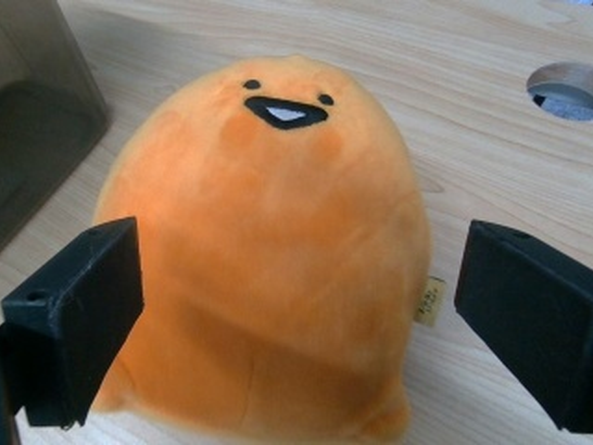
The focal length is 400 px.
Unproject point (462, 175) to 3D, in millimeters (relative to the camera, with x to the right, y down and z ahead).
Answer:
(92, -27, 235)

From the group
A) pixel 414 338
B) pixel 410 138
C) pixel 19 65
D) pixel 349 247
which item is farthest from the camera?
pixel 19 65

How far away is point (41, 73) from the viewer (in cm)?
27.5

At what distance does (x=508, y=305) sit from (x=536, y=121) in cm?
20.4

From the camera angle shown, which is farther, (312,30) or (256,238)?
(312,30)

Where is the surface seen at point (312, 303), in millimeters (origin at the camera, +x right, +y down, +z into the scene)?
(4, 24, 119)

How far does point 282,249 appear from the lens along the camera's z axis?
4.18 inches

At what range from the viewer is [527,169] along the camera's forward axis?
0.767ft

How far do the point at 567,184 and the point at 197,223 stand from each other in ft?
0.679

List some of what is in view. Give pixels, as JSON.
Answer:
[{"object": "orange plush toy", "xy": [275, 251]}]

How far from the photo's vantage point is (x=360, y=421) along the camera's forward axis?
12.6 centimetres

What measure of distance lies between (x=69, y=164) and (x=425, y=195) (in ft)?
0.747

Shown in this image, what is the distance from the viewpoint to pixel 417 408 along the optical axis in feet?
0.583

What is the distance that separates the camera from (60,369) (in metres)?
0.062

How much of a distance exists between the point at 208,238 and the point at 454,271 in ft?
0.461

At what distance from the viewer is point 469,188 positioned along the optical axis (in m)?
0.230

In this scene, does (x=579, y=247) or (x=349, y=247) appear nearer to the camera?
(x=349, y=247)

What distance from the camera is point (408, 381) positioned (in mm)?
183
